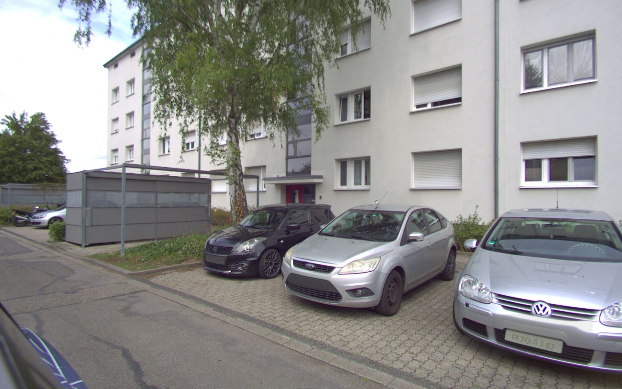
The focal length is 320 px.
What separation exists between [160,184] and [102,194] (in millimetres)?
1881

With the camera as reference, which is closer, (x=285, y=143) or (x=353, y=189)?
(x=353, y=189)

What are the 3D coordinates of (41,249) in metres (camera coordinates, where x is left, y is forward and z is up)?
(8.34, 10.20, -1.71)

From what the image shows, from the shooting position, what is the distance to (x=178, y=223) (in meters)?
12.2

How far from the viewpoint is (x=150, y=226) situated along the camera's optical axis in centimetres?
1139

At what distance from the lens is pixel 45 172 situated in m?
24.3

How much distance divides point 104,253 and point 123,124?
2347cm

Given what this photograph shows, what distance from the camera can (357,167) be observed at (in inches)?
544

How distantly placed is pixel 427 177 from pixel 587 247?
293 inches

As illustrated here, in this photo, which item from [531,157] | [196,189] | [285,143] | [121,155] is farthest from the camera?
[121,155]

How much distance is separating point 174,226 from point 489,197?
10.9 meters

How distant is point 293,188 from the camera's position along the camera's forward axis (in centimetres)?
1597

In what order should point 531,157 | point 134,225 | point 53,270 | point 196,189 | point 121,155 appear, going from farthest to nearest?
point 121,155
point 196,189
point 134,225
point 531,157
point 53,270

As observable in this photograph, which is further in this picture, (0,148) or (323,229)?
(0,148)

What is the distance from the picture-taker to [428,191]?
11.4 meters

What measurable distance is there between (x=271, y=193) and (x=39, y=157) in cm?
2039

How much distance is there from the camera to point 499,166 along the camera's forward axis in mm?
9911

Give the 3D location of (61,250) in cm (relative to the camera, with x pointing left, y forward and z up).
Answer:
(726, 959, -165)

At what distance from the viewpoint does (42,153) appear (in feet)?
81.7

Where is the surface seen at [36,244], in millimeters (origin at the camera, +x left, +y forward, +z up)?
(9414, 11266, -1727)

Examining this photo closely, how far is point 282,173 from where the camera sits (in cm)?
1589

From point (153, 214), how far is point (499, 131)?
11.7 m

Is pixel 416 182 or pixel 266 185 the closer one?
pixel 416 182
